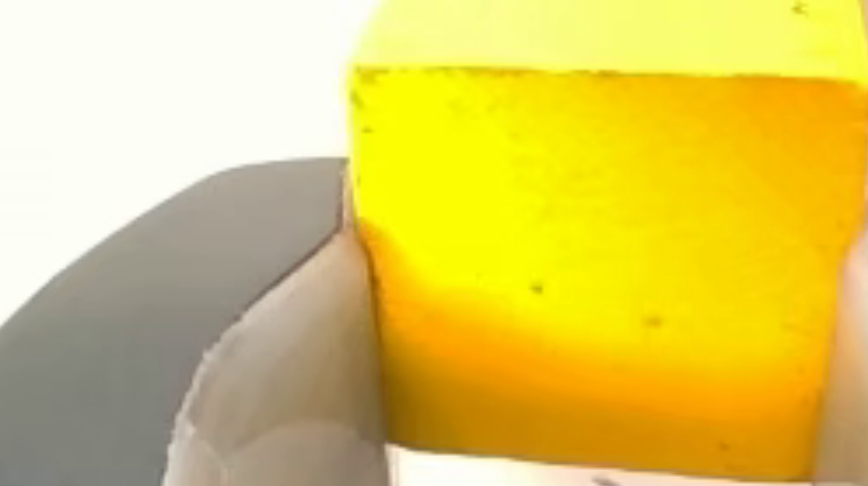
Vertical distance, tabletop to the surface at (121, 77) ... 0.0cm.
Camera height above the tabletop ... 21.0cm.
